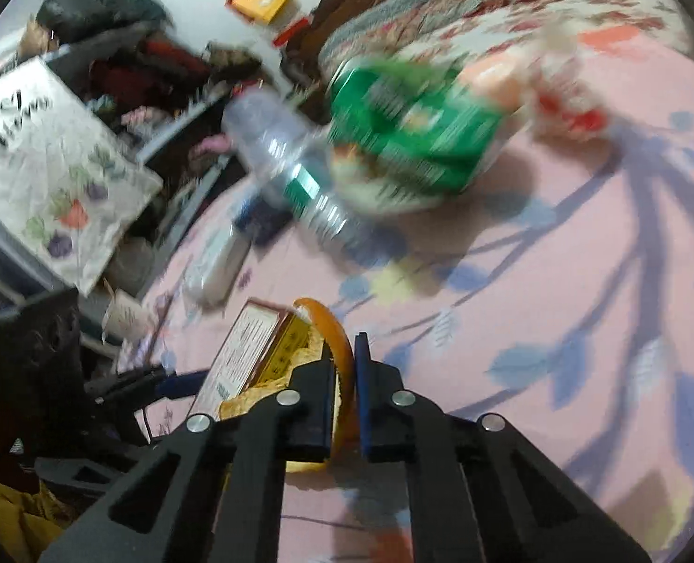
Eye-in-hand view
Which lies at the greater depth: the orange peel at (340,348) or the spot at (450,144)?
the spot at (450,144)
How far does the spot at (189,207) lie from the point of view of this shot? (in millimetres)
1195 millimetres
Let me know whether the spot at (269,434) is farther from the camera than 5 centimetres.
yes
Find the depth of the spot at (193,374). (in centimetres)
18.6 centimetres
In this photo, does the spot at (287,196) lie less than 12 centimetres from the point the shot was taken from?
no
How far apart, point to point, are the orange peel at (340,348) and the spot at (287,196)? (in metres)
0.134 metres
